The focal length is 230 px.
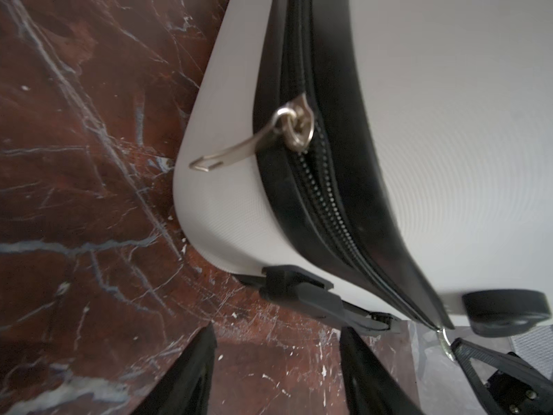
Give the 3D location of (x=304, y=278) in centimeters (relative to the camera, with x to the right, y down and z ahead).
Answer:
(1.4, 3.2, 11.2)

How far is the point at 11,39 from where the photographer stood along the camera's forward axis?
0.104 m

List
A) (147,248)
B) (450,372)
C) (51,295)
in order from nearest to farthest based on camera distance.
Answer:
(51,295), (147,248), (450,372)

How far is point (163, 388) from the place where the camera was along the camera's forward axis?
0.210ft

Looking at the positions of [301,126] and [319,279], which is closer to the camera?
[301,126]

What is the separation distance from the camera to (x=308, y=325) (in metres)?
0.248

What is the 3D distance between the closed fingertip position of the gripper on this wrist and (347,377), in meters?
0.029

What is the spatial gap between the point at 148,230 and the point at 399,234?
0.128 meters

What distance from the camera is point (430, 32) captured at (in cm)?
6.0

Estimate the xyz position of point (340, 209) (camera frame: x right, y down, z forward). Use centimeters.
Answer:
(2.1, 0.1, 7.5)

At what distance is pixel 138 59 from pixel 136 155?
2.46 inches

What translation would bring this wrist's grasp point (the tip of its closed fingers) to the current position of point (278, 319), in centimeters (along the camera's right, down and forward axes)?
(0.3, 4.4, 11.7)

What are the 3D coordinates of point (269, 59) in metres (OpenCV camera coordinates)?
(-0.003, -0.048, 0.081)

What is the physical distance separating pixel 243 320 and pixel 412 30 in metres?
0.180

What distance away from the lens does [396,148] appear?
0.212 feet

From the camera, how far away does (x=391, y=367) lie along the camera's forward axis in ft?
1.475

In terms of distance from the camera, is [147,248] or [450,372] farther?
[450,372]

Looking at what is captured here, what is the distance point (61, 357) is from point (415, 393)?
2.382 ft

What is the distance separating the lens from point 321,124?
2.70 inches

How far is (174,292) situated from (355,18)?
14.8 centimetres

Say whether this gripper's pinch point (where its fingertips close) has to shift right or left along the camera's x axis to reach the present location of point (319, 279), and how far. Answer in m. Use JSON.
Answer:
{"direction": "right", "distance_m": 0.022}

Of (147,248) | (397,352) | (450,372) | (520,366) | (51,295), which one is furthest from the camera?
(450,372)

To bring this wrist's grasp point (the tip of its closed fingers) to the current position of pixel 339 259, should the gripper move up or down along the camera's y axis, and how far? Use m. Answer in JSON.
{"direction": "up", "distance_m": 0.033}

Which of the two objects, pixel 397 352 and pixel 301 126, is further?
pixel 397 352

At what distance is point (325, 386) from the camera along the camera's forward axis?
250 millimetres

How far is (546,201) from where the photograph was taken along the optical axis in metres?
0.060

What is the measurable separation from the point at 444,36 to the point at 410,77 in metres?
0.011
